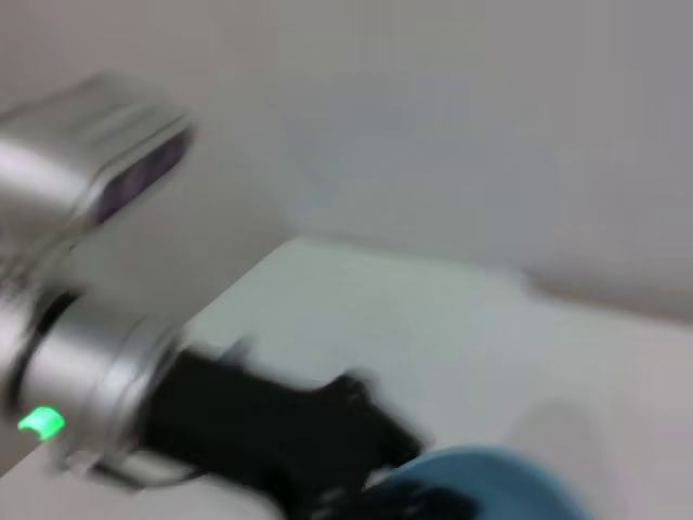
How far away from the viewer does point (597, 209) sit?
50.4cm

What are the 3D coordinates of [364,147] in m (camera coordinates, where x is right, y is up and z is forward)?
(0.010, 0.112, 0.645)

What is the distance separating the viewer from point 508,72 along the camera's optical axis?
473 millimetres

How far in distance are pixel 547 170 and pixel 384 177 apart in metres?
0.189

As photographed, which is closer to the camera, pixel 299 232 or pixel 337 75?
pixel 337 75

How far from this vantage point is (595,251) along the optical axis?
537 millimetres

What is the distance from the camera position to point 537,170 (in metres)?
0.519

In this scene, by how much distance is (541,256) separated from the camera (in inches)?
22.93

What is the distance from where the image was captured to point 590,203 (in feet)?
1.654

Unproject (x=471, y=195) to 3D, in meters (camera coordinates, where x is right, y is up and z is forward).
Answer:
(0.106, 0.060, 0.591)

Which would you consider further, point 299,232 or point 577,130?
point 299,232

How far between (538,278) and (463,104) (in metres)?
0.182

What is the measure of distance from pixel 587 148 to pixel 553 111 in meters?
0.036

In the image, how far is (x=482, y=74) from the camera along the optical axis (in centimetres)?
48.9

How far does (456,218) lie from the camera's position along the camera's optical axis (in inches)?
24.69

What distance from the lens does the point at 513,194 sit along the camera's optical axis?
1.820 feet

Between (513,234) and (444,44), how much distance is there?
184 millimetres

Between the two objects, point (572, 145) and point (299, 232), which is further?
point (299, 232)

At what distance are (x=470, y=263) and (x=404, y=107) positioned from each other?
0.573ft

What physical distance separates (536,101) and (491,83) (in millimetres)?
37

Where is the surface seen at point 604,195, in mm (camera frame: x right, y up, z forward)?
(186, 49, 489)
